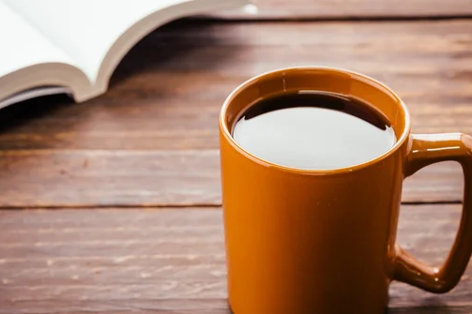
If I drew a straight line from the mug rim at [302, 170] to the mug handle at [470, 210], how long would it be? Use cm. 9
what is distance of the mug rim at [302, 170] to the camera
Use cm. 44
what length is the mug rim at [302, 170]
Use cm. 8
